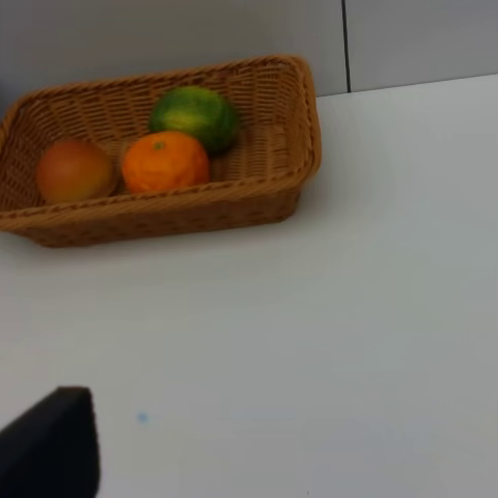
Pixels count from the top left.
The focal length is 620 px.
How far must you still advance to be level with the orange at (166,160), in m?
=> 0.41
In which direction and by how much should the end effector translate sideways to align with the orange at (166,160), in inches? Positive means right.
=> -4
